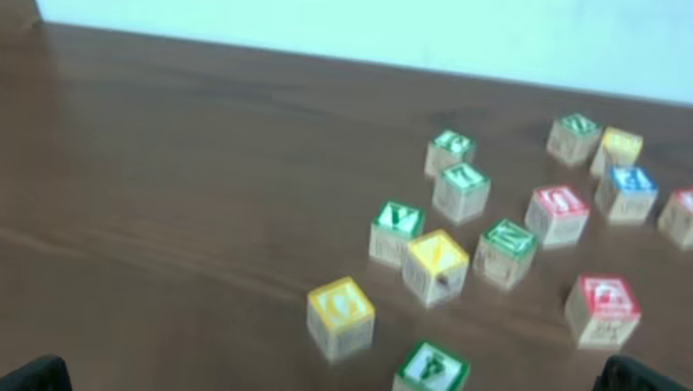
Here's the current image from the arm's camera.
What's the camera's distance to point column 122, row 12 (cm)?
The camera sees point column 122, row 12 at a depth of 64.9 centimeters.
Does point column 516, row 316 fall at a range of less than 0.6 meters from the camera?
Yes
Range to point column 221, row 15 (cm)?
From the viewpoint of this photo, point column 221, row 15 is 62.5 centimeters away.
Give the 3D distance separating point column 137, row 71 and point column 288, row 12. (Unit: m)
The actual distance between point column 137, row 71 and point column 288, row 12 is close to 0.178 meters.
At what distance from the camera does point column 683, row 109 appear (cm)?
The distance from the camera to point column 683, row 109 is 56.9 centimeters.
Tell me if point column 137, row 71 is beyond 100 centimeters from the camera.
No
